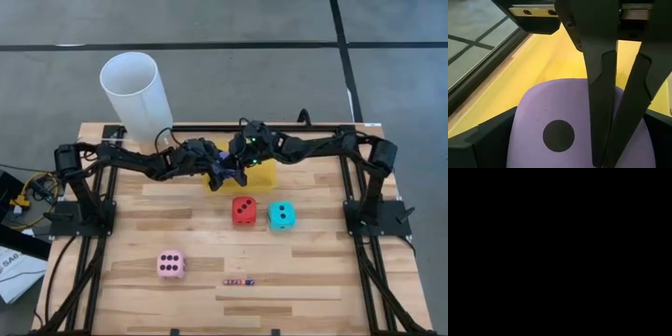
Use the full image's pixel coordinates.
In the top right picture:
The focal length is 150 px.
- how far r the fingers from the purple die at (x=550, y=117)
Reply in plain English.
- Looks like 3.8 cm.
